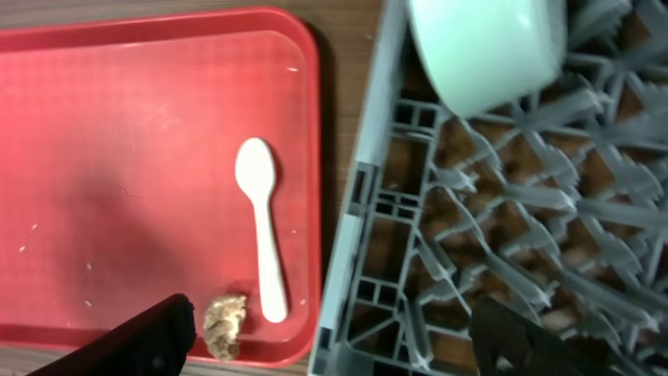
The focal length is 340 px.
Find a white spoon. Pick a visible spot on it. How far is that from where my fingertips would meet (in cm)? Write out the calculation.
Where the fingertips would meet: pixel (330, 311), depth: about 9.5 cm
White spoon: pixel (254, 168), depth: about 29.0 cm
Forward = object depth - fingertip depth = 29.0 - 9.5 = 19.5 cm
Right of the fingertips: about -6.5 cm
Down from the fingertips: about -5.0 cm
Straight-line distance = sqrt(forward^2 + right^2 + down^2) = sqrt(19.5^2 + (-6.5)^2 + (-5.0)^2) = 21.2 cm
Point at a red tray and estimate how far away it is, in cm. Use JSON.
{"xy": [138, 97], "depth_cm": 30.7}
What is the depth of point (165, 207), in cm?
30.8
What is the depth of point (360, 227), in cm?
19.4
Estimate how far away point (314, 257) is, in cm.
28.1
